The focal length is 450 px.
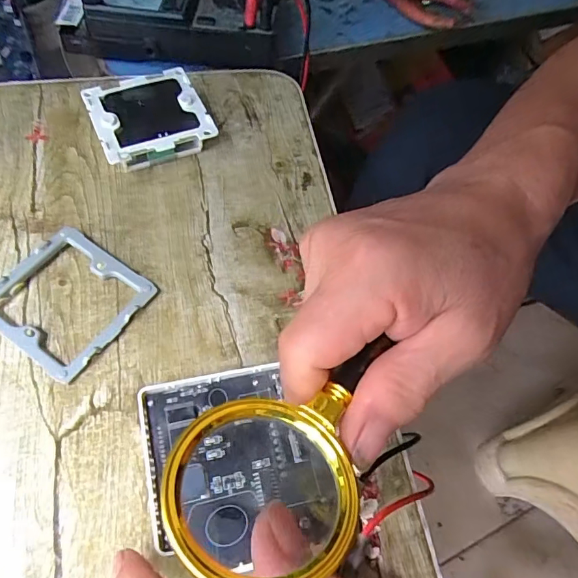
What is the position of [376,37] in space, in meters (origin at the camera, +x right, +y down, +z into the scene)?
(0.087, -0.257, 0.507)

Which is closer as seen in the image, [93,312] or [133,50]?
[93,312]

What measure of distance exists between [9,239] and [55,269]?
44 mm

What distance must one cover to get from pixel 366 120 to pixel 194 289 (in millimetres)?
704

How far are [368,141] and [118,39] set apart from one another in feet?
1.929

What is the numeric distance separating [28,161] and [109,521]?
0.276 metres

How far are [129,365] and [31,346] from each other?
0.196 feet

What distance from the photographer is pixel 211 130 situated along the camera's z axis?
1.112 ft

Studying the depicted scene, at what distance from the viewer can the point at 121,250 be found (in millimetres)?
306

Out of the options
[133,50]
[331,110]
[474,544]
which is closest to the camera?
[133,50]

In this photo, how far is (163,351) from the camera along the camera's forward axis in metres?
0.268

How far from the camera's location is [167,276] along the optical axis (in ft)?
0.972

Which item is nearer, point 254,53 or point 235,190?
point 235,190

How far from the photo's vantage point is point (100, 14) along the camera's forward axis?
0.393 meters

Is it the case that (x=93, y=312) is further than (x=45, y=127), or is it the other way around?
(x=45, y=127)

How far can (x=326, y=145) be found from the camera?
0.893 m

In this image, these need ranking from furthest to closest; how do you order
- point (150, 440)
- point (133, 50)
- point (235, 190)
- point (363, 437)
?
point (133, 50)
point (235, 190)
point (150, 440)
point (363, 437)

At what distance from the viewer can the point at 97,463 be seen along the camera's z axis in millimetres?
228

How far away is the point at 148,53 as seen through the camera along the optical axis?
419mm

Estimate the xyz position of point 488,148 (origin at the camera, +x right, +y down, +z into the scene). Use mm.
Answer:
(97, -68, 242)

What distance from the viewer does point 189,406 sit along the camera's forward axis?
0.241 metres

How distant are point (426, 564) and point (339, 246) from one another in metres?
0.169

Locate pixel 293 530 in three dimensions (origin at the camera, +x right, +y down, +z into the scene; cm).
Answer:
(0.2, 12.6, 22.5)
